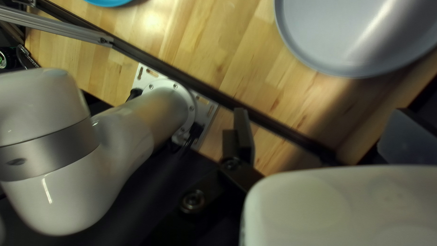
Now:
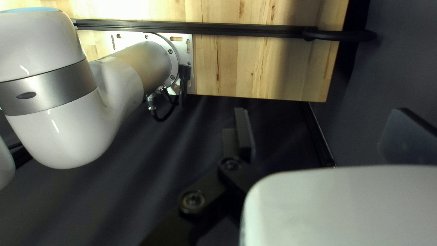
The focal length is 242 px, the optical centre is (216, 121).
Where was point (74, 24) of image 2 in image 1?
[110, 41]
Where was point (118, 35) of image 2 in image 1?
[148, 70]
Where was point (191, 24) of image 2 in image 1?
[221, 95]
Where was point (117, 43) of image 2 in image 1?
[144, 77]
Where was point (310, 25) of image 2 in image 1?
[330, 147]
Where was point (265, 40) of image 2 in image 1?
[284, 140]
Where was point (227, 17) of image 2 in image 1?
[258, 104]
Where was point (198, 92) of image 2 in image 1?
[200, 151]
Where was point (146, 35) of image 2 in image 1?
[175, 85]
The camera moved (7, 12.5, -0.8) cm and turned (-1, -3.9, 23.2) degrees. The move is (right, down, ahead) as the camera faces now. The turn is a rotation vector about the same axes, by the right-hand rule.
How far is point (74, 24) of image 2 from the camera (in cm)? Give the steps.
In image 1: (110, 41)
Lens distortion: small
Corrected for the turn = (110, 41) rotated by (1, 3.9, -23.2) degrees = (105, 83)
Shift in y = 83 - 24 = 59 px
Pixels from centre = 83 - 121 = -38 px
Depth = (focal length * move down - pixels from centre * move ahead) / shift = (242 * 12.5 - (-38) * (-0.8)) / 59 = (3025 - 30.4) / 59 = 2994.6 / 59 = 50.8 cm
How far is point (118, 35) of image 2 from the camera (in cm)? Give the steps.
In image 1: (148, 70)
Lens distortion: small
Corrected for the turn = (148, 70) rotated by (1, 3.9, -23.2) degrees = (150, 94)
Shift in y = 94 - 35 = 59 px
Pixels from centre = 94 - 121 = -27 px
Depth = (focal length * move down - pixels from centre * move ahead) / shift = (242 * 12.5 - (-27) * (-0.8)) / 59 = (3025 - 21.6) / 59 = 3003.4 / 59 = 50.9 cm
